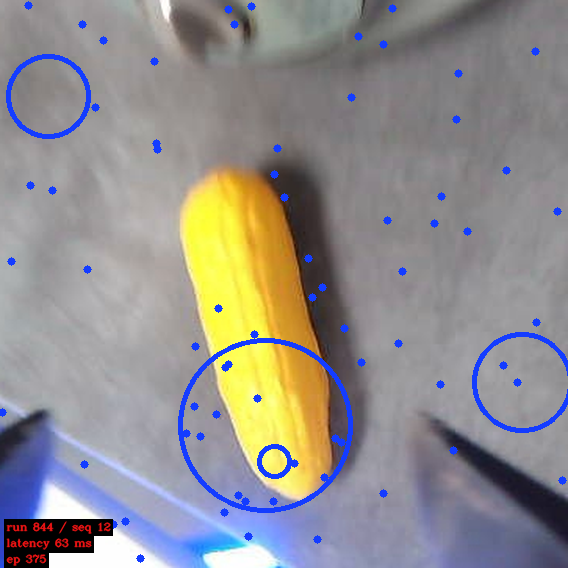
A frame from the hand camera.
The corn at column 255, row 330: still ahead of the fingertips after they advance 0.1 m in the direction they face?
Yes
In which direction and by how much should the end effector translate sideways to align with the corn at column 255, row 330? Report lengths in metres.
The horizontal offset in the image from the tool tip to the corn at column 255, row 330 is 0.004 m to the right.
